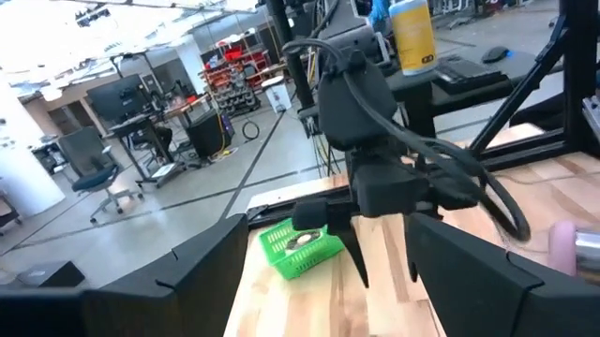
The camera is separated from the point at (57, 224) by 418 centimeters.
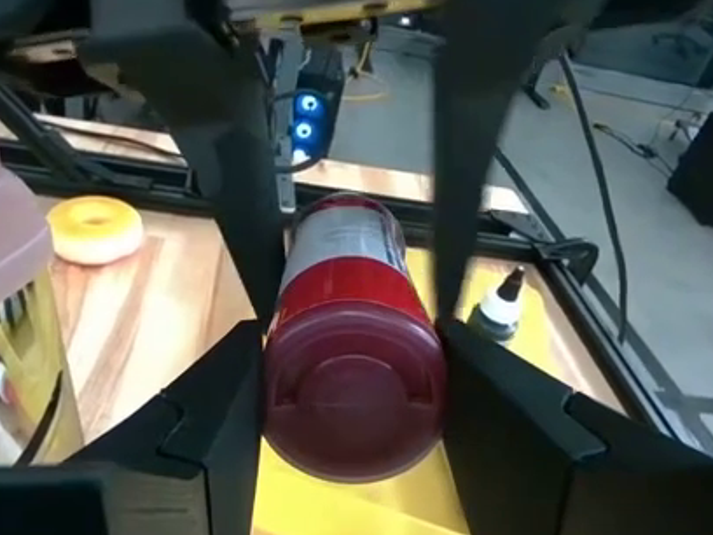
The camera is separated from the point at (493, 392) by 8 centimeters.
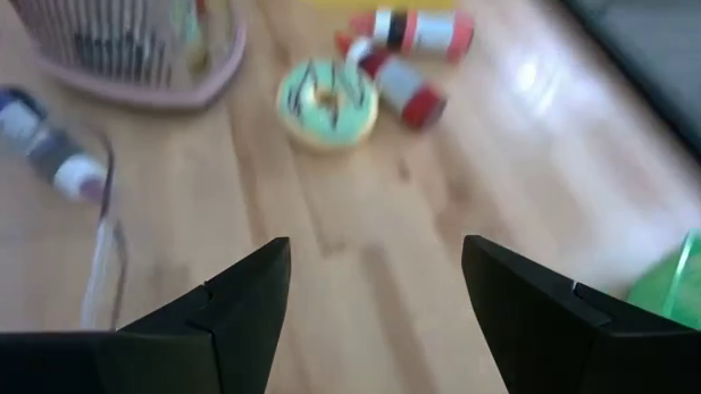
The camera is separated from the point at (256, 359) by 8 centimeters.
